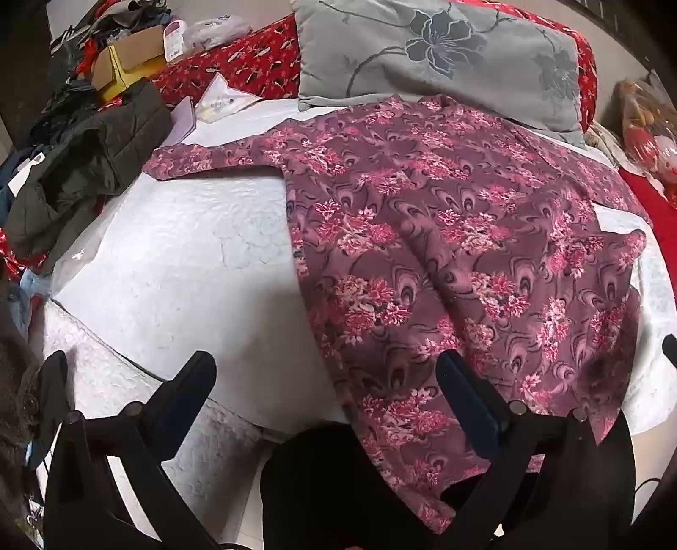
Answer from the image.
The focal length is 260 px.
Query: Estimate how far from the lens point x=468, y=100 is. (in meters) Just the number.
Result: 0.331
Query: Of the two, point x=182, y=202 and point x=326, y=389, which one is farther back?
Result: point x=182, y=202
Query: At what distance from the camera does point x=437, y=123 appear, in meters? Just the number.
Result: 0.332
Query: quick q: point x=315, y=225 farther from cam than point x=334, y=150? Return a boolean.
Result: false
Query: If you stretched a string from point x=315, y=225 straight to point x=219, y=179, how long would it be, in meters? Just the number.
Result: 0.177
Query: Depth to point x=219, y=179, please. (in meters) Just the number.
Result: 0.310
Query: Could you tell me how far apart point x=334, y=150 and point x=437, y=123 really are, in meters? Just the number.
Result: 0.189
